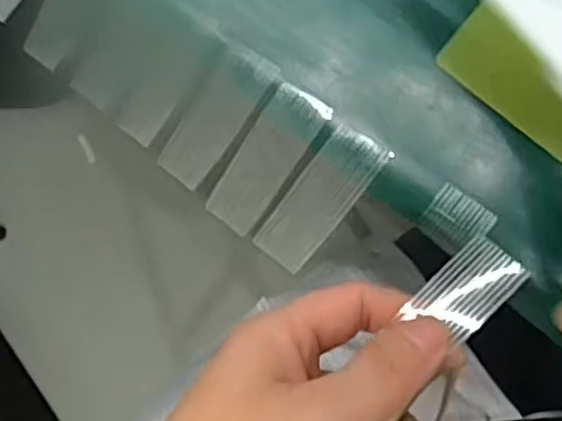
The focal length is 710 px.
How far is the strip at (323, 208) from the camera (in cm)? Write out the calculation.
Endpoints: (367, 137), (273, 260)
True size ≈ 5.3 cm
Size in the image = sqrt((367 - 273)^2 + (260 - 137)^2) = 155 px
Depth = focal length * true size / size in the image = 710 * 5.3 / 155 = 24.3 cm
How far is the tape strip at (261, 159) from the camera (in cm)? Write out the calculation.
Endpoints: (310, 95), (222, 221)
True size ≈ 5.3 cm
Size in the image = sqrt((310 - 222)^2 + (221 - 95)^2) = 154 px
Depth = focal length * true size / size in the image = 710 * 5.3 / 154 = 24.4 cm
